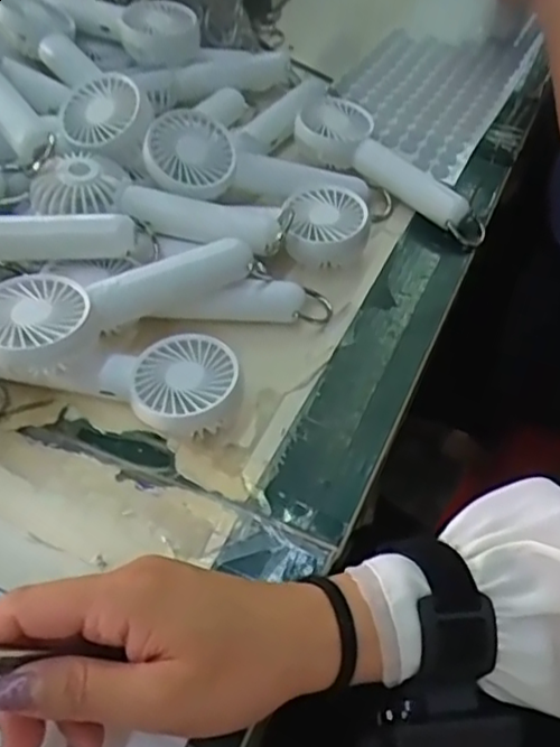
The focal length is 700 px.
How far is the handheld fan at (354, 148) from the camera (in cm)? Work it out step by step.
Opposite edges: (295, 116), (483, 225)
True span ~ 15.6 cm
Span in the image = sqrt((483 - 295)**2 + (225 - 116)**2) = 217 px
Distance from the camera = focal length * true span / span in the image = 700 * 15.6 / 217 = 50.3 cm
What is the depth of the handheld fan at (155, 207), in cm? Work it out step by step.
Opposite edges: (31, 181), (281, 227)
True span ~ 15.1 cm
Span in the image = sqrt((281 - 31)**2 + (227 - 181)**2) = 254 px
Distance from the camera = focal length * true span / span in the image = 700 * 15.1 / 254 = 41.6 cm
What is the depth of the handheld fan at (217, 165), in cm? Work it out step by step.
Opposite edges: (160, 116), (370, 204)
True span ~ 15.0 cm
Span in the image = sqrt((370 - 160)**2 + (204 - 116)**2) = 228 px
Distance from the camera = focal length * true span / span in the image = 700 * 15.0 / 228 = 46.1 cm
